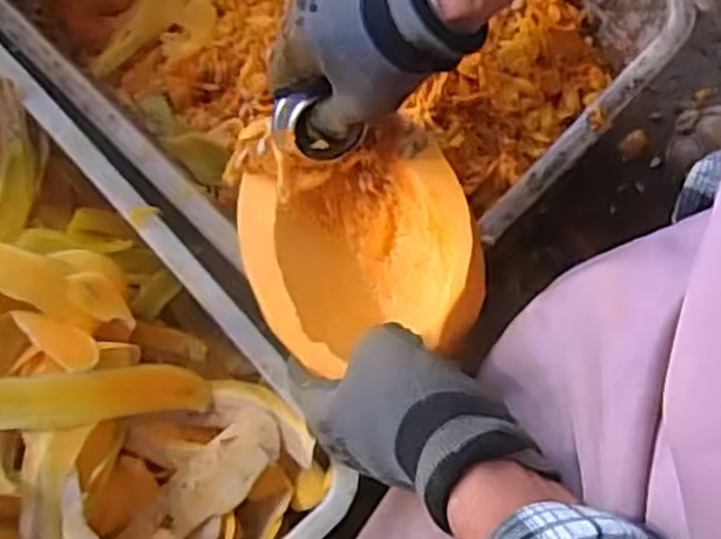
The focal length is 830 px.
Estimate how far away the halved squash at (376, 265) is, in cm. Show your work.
Edges: (338, 159), (337, 379)
Actual size ≈ 12.7 cm
Size in the image = √((338 − 337)² + (379 − 159)²) = 220 px
Depth = focal length × actual size ÷ size in the image = 830 × 12.7 ÷ 220 = 47.9 cm
